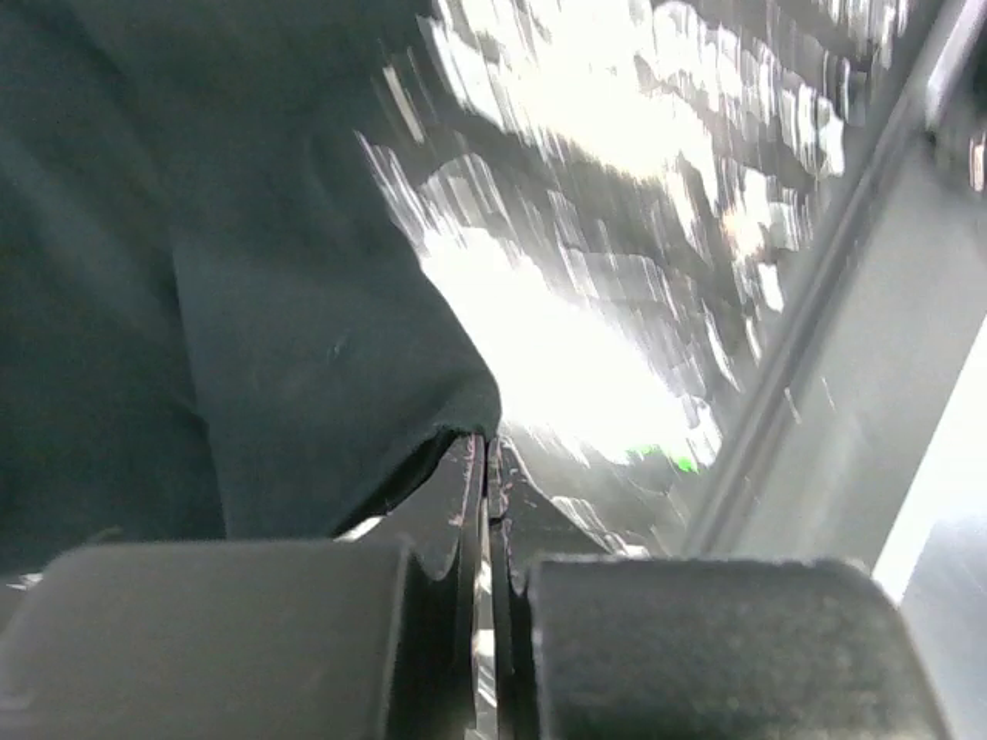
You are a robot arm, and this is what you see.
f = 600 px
Determine if the black cloth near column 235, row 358 is positioned left of the end effector. (yes/no)
Yes.
How far in front of the end effector tip, along its axis, is the black cloth (cm)?
11.4
